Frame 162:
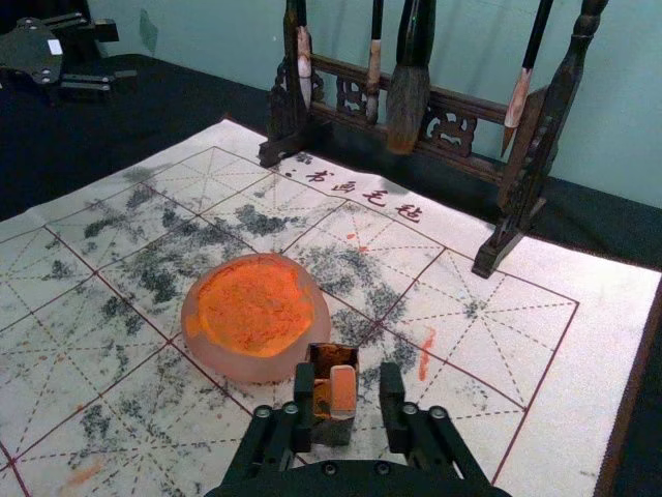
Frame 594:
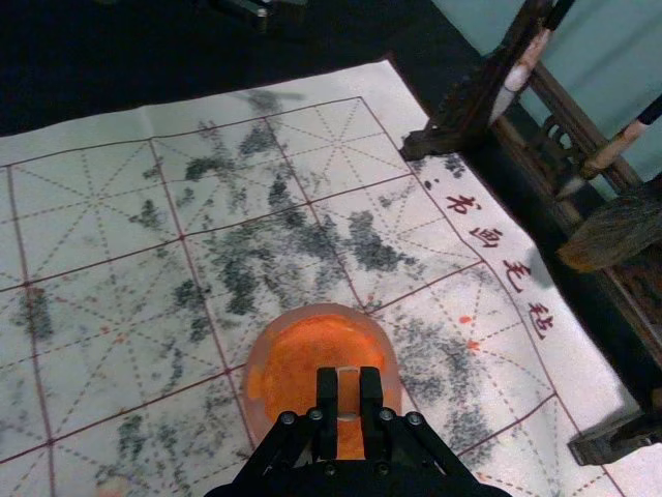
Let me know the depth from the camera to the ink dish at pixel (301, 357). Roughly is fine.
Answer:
9in
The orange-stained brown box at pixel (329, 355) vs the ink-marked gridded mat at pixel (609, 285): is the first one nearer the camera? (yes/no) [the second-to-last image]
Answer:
yes
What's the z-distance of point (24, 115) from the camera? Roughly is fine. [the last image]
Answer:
12in
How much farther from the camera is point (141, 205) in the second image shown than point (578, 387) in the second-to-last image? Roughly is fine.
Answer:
3in
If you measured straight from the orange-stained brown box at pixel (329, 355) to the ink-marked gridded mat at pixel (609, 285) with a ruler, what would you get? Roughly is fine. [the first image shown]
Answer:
8in
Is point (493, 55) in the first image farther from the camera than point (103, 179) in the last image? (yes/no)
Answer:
yes
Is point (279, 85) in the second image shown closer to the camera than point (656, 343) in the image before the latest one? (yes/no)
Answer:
no
